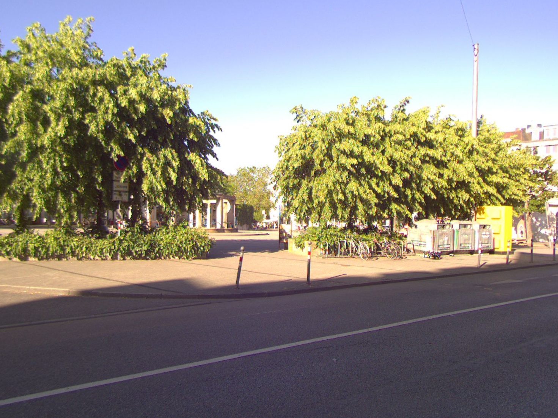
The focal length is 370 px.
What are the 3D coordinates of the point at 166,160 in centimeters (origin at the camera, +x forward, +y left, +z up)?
(1337, 409, 168)

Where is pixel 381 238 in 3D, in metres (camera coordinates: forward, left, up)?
(16.41, -4.41, -1.24)

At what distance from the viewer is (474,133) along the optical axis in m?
21.3

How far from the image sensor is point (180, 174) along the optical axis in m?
13.7

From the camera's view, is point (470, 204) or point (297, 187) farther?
point (470, 204)

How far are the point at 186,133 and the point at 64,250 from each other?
585cm

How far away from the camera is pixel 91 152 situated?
14965mm

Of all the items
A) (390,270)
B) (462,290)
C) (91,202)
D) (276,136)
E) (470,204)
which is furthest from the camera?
(470,204)

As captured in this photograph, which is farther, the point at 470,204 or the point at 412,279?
the point at 470,204

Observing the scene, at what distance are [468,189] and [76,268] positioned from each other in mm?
18071

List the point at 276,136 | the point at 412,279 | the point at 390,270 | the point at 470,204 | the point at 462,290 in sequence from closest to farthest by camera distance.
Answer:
the point at 462,290
the point at 412,279
the point at 390,270
the point at 276,136
the point at 470,204

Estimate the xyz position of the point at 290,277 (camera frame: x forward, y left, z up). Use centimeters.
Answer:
(1003, -30, -178)

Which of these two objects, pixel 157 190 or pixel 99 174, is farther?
pixel 157 190

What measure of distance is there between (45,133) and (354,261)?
10891 mm

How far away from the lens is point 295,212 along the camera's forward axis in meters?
16.6

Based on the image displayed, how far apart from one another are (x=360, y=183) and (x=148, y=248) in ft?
30.2

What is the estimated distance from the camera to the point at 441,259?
15306 mm

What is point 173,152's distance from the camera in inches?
517

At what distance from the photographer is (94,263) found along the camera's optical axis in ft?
37.3

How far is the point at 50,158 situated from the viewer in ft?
37.5

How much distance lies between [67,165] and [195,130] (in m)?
4.65

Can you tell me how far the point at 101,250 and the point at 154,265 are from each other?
2805mm

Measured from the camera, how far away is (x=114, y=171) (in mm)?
13073
